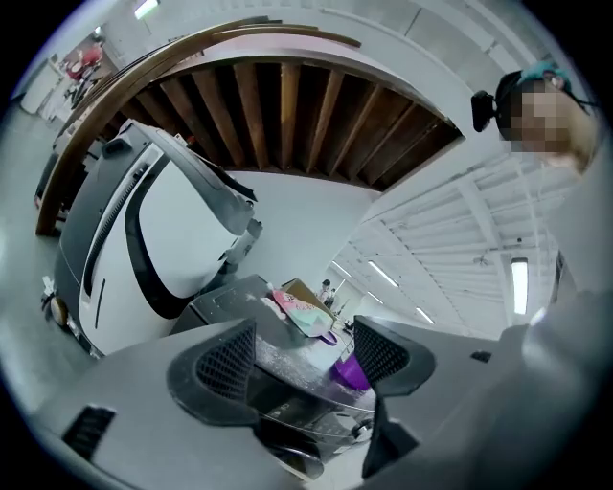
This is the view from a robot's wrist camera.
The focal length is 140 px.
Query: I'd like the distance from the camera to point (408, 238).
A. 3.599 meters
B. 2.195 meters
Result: B
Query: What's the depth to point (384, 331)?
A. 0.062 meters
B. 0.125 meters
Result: A
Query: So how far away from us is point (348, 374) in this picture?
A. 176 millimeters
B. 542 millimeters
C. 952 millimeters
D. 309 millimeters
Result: D
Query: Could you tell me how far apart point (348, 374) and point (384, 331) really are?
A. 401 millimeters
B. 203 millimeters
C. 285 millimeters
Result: A
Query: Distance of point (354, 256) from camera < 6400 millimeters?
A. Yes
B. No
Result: A
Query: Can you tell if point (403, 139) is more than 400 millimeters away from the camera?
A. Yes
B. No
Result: A
